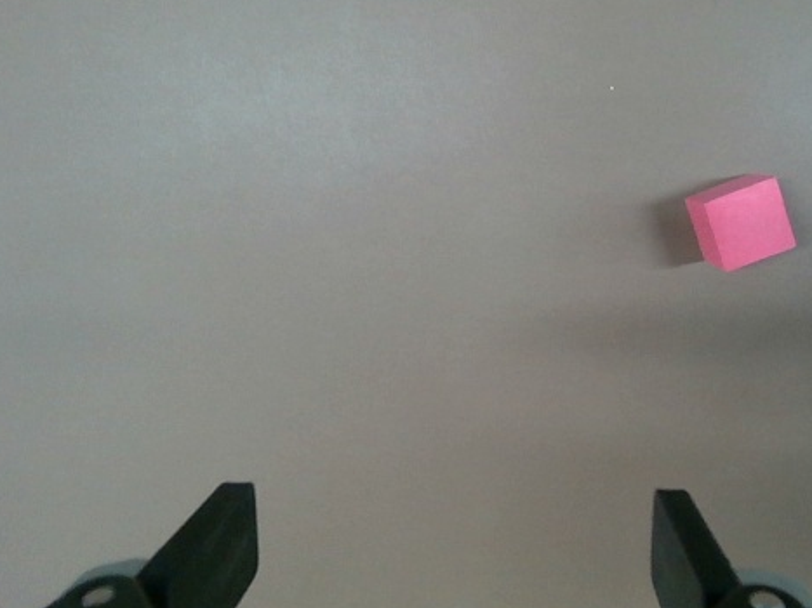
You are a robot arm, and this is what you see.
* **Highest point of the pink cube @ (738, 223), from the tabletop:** 6 cm
